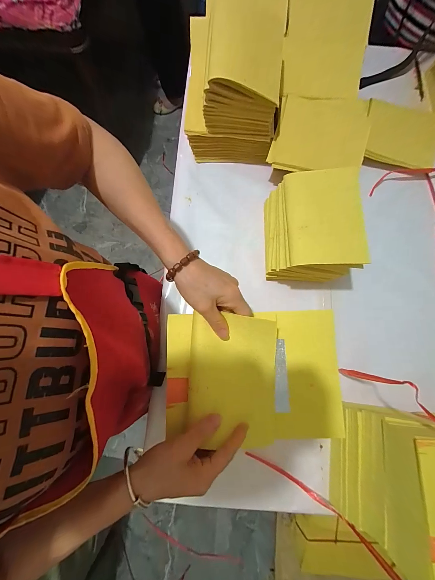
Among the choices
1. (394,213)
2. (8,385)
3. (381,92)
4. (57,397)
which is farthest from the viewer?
(381,92)

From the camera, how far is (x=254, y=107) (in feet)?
1.279

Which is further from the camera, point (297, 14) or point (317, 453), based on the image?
point (297, 14)

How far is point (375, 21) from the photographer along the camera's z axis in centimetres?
58.3

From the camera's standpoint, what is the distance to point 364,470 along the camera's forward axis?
1.184 ft

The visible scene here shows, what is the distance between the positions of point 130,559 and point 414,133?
6.567 feet

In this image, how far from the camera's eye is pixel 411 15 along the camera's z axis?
0.538 m

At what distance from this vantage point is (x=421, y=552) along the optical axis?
25.8cm

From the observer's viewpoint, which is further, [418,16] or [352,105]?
[418,16]

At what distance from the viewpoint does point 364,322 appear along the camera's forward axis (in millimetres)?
602

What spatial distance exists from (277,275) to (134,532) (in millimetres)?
1542

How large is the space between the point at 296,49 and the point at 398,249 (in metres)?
0.472

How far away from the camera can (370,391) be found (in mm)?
433

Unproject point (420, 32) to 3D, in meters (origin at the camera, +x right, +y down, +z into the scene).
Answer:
(0.469, -0.594, 0.555)

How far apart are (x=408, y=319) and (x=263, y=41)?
67.1 centimetres

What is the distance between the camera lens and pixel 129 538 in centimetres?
116.9

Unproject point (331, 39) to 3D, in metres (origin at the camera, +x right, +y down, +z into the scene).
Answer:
(0.232, -0.509, 0.488)

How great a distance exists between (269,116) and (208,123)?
10.6 centimetres

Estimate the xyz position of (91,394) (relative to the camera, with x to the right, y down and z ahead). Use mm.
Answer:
(-98, 82, 188)

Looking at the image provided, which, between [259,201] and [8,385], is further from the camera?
[259,201]

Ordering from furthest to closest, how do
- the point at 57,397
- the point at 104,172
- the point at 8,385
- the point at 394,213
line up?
the point at 394,213 → the point at 104,172 → the point at 57,397 → the point at 8,385

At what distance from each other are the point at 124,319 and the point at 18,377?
4.94 inches

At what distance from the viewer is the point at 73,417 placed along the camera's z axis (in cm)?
19.0
